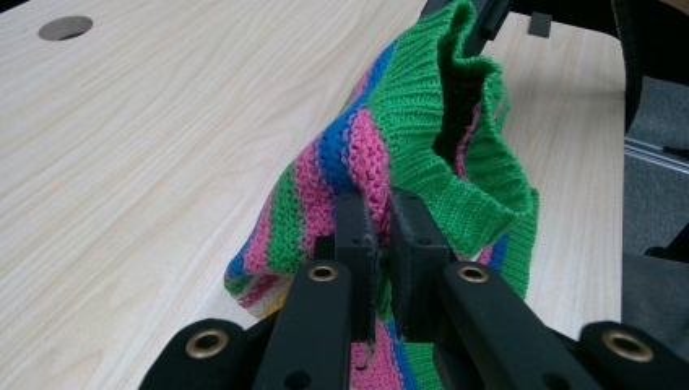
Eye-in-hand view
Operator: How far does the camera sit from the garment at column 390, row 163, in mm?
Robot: About 106 mm.
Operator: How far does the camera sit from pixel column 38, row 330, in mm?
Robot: About 181 mm.
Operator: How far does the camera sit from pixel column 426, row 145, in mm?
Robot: About 109 mm.
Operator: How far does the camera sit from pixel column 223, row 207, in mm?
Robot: About 227 mm.
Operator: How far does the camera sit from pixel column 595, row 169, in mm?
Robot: About 252 mm.
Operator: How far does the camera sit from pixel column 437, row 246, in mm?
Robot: About 75 mm.
